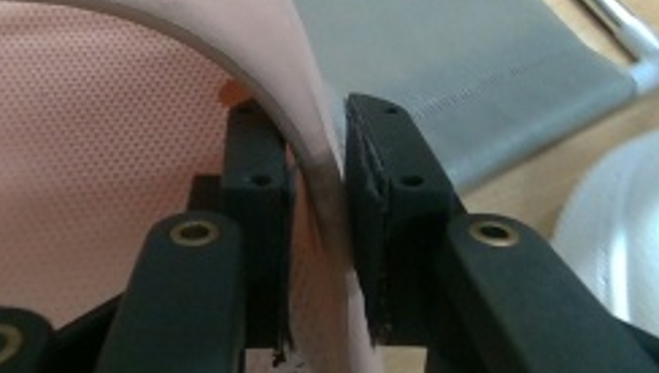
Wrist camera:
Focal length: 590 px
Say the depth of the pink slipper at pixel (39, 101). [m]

0.130 m

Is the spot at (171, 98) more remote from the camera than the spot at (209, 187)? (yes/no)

yes

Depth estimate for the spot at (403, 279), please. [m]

0.083 m

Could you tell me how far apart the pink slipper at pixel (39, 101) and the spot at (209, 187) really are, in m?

0.064 m

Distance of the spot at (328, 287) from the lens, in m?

0.099 m

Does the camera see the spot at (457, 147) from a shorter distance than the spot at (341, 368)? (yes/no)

no

